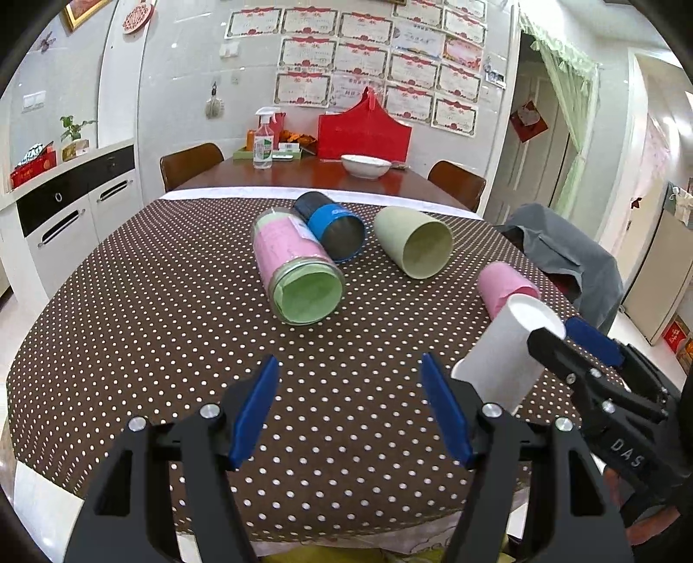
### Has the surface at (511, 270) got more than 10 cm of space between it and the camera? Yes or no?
Yes

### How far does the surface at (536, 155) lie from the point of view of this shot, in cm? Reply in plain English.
It's 165.4 cm away.

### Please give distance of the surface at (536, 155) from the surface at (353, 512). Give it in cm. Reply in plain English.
The distance is about 257.2 cm.

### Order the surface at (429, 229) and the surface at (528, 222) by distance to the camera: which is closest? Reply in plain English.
The surface at (429, 229), it seems.

